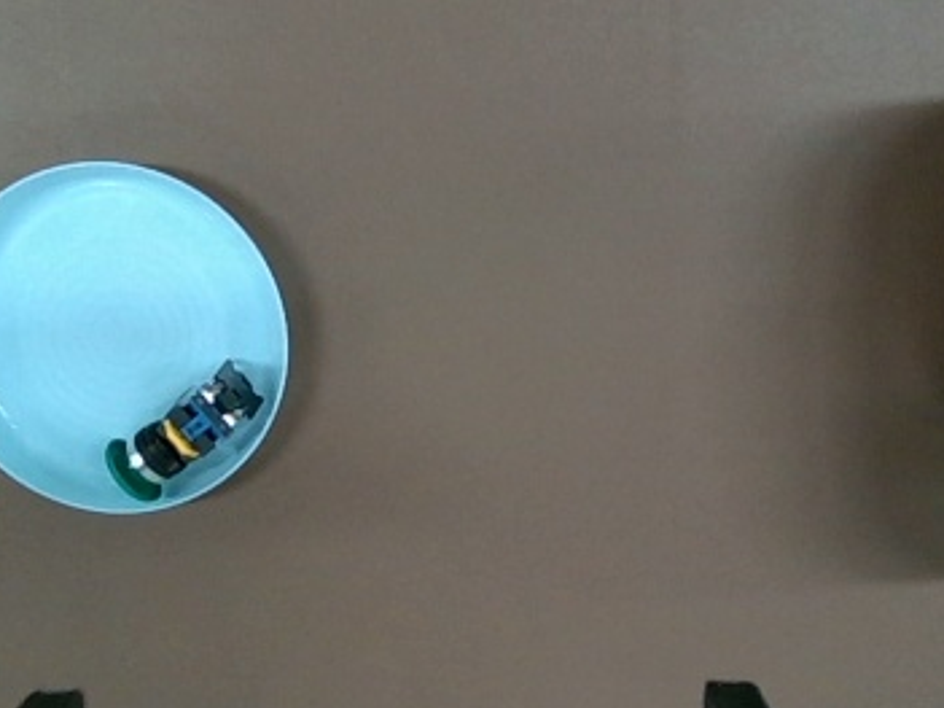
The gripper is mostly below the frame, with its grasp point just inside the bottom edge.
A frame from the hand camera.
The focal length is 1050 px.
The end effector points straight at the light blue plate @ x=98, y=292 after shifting 185 millimetres to the left and 38 millimetres up.
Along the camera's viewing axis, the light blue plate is 547 millimetres out.
